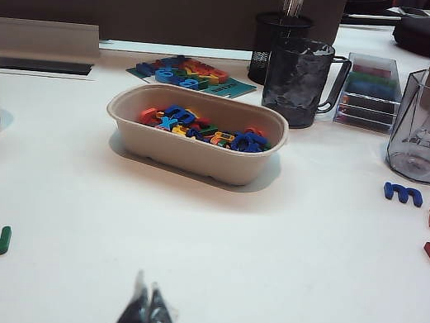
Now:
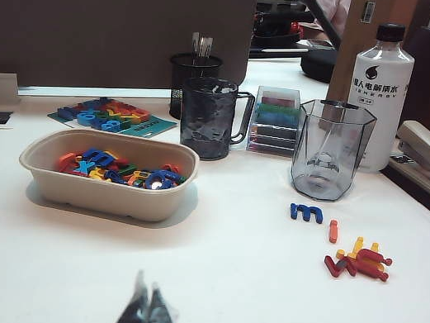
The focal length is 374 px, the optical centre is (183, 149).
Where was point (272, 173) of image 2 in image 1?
[363, 147]
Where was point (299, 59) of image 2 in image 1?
[391, 27]
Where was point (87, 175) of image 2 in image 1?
[171, 131]
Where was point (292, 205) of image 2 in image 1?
[387, 184]
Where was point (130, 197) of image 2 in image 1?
[215, 157]
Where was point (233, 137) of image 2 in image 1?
[320, 106]
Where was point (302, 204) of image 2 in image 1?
[398, 184]
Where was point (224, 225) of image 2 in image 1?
[310, 196]
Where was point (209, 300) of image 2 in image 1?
[296, 271]
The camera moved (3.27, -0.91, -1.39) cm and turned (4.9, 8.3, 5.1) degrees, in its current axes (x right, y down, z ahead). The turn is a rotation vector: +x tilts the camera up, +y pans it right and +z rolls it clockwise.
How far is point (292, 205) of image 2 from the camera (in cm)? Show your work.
In image 1: (387, 184)
Lens distortion: small
Without the rotation = (387, 184) rotated by (-4.9, -8.3, -5.1) degrees = (326, 198)
Parallax in x = 326 - 292 = 34 px
Pixels from centre = 326 - 183 = 143 px
Depth = (focal length * move right - pixels from centre * move ahead) / parallax = (374 * 3.27 - 143 * (-1.39)) / 34 = (1222.98 - (-198.77)) / 34 = 1421.75 / 34 = 41.8 cm
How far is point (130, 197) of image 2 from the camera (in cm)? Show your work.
In image 1: (215, 157)
Lens distortion: small
Without the rotation = (215, 157) rotated by (-4.9, -8.3, -5.1) degrees = (163, 189)
Parallax in x = 163 - 130 = 33 px
Pixels from centre = 163 - 183 = -20 px
Depth = (focal length * move right - pixels from centre * move ahead) / parallax = (374 * 3.27 - (-20) * (-1.39)) / 33 = (1222.98 - 27.8) / 33 = 1195.18 / 33 = 36.2 cm
